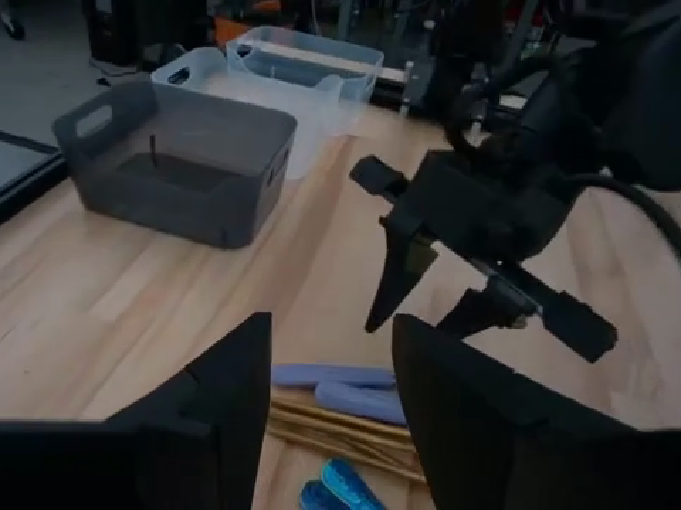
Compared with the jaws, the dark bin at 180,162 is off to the left.
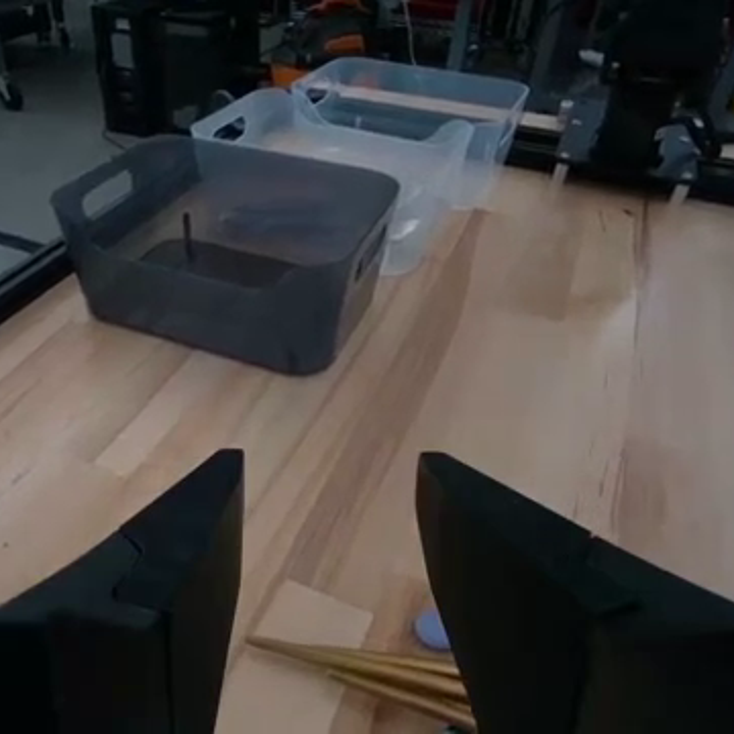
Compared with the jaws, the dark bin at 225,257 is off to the left.
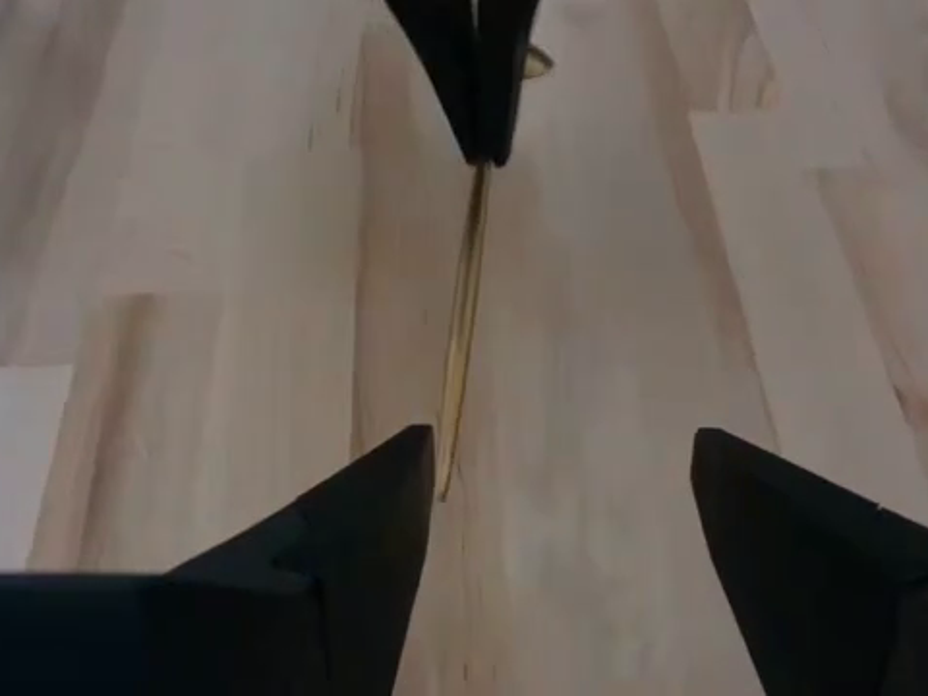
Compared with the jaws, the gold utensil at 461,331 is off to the left.
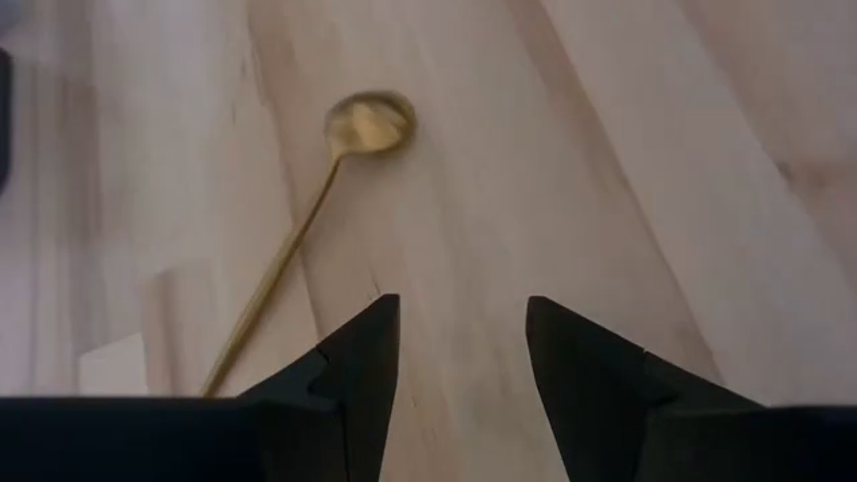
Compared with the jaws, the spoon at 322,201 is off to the left.
